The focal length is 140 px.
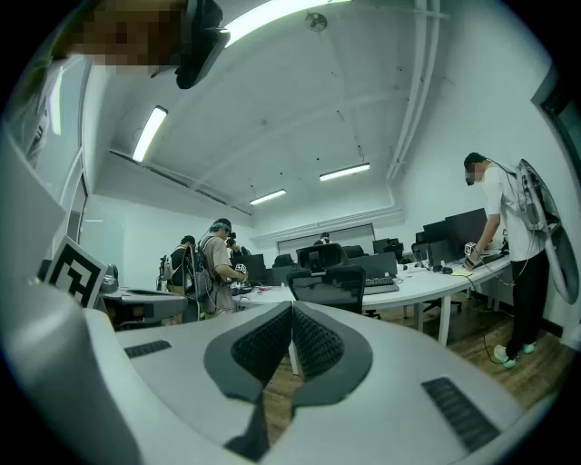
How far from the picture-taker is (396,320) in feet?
4.769

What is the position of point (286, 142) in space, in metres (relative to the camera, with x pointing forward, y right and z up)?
(2.636, -0.120, 1.949)

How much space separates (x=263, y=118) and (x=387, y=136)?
277.9cm

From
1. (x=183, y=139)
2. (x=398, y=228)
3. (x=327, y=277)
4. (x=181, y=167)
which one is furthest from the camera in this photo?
(x=398, y=228)

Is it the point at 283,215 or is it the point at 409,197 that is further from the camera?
the point at 283,215

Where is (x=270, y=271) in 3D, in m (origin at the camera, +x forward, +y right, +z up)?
(1.770, -0.279, -0.511)

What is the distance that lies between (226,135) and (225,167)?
1013 mm

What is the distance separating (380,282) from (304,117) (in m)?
2.672

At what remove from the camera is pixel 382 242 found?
3385 mm

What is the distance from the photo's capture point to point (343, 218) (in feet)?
13.498

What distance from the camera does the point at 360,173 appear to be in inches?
152.84

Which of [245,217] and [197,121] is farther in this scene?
[245,217]

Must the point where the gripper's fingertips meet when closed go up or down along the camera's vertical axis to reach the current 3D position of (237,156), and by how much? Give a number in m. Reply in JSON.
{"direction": "up", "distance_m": 1.740}

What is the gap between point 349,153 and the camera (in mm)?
3126

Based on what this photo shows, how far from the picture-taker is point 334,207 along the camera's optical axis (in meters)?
4.292

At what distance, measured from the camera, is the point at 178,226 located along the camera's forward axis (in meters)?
2.998

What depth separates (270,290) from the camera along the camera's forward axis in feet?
5.088

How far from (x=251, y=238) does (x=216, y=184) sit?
8.011ft

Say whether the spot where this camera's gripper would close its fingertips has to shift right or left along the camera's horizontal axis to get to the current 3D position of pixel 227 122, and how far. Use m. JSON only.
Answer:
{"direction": "left", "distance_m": 1.151}

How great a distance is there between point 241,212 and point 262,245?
1621 mm

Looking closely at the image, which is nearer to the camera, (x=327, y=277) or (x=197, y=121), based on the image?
(x=327, y=277)

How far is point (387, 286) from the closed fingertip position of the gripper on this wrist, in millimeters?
1131

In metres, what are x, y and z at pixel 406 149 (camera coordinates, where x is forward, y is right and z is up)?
(2.068, 2.346, 1.712)

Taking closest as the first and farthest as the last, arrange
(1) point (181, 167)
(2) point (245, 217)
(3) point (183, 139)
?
1. (3) point (183, 139)
2. (1) point (181, 167)
3. (2) point (245, 217)

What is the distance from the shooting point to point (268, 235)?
5.132m

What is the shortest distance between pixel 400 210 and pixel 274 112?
13.279ft

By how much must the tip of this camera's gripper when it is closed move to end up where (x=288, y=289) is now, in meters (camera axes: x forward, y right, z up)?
(1.383, -0.036, -0.591)
